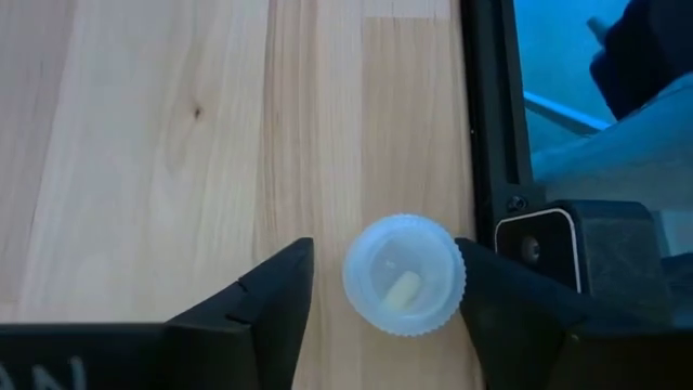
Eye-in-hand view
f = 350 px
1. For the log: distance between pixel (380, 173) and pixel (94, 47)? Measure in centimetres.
15.6
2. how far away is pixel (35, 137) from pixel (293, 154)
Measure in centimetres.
12.1
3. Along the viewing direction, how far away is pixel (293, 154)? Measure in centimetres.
16.4
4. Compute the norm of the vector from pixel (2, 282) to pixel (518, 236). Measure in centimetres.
21.0
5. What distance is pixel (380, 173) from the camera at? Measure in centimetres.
16.4
